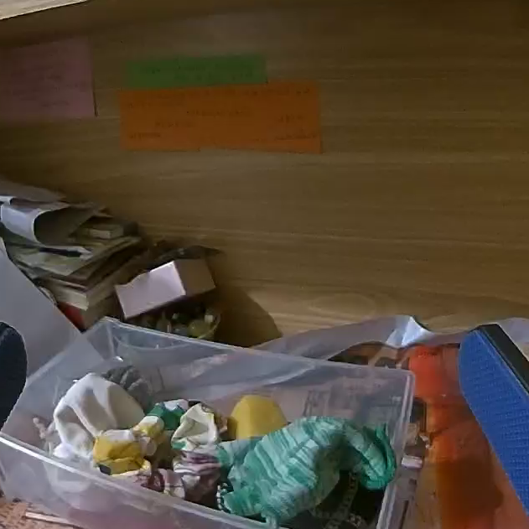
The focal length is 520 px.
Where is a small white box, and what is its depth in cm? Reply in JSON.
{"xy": [177, 280], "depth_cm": 45.9}
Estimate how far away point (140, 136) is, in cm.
51.4
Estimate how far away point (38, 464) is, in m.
0.261
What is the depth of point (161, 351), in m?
0.403
